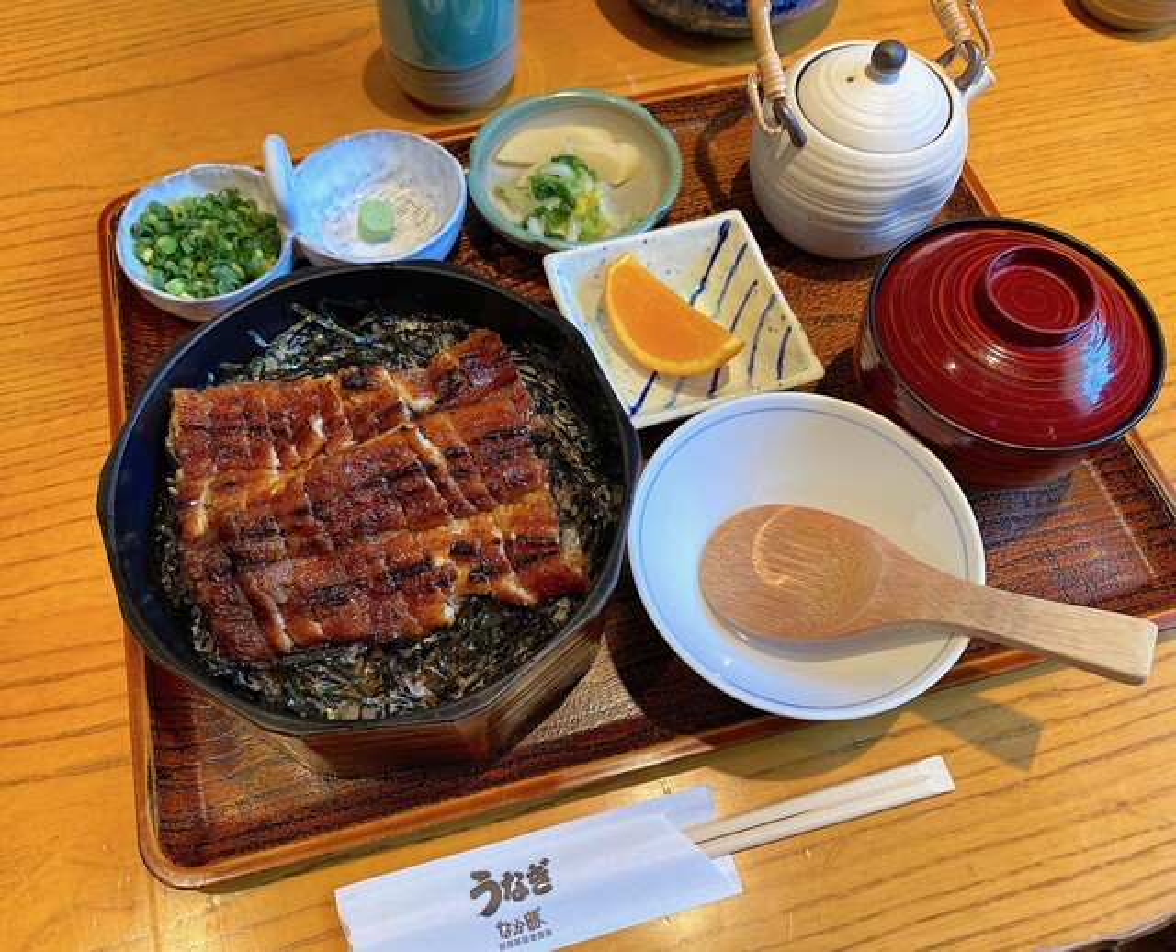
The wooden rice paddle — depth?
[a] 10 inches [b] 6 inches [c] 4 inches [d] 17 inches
d
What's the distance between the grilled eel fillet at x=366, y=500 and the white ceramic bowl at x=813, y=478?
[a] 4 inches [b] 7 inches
b
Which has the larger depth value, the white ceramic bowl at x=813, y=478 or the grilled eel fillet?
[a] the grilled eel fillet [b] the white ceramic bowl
b
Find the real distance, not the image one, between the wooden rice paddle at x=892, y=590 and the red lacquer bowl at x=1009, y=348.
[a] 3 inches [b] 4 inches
b
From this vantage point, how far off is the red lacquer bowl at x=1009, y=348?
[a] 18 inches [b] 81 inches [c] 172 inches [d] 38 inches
a
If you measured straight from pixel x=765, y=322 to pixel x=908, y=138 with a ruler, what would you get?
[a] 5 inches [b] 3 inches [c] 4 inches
c
